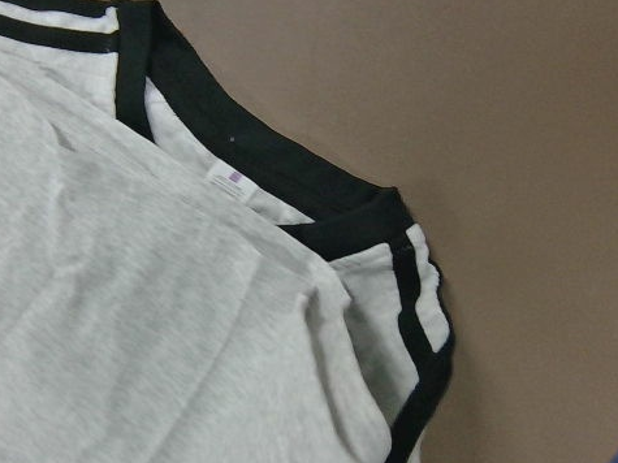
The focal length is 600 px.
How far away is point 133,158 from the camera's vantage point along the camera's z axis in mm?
317

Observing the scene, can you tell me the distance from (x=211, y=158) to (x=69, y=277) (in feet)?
0.330

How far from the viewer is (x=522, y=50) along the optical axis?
29.0 cm

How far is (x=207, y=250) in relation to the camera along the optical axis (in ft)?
1.002

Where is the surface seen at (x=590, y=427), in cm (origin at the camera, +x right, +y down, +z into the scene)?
(12.8, 8.9, 27.6)

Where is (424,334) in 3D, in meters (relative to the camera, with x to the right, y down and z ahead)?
(0.055, 0.050, 0.290)

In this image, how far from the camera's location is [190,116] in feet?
1.029

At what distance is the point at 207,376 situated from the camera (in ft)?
0.995

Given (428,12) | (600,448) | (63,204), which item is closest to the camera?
(600,448)

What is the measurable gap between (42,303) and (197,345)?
0.091m

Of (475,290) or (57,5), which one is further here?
(57,5)

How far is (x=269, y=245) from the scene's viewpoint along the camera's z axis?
29.8 cm

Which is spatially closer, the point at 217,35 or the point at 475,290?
the point at 475,290

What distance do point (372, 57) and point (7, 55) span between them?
0.204m

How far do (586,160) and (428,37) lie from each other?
9.6cm

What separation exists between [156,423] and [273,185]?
136 millimetres

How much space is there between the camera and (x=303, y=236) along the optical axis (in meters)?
0.302

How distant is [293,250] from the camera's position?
29.4cm

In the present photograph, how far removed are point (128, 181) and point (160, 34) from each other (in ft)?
0.266

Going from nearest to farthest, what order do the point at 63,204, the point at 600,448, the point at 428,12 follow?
the point at 600,448
the point at 428,12
the point at 63,204

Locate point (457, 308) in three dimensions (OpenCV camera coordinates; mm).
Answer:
(71, 37, 289)

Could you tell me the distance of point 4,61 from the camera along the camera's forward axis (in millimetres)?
334
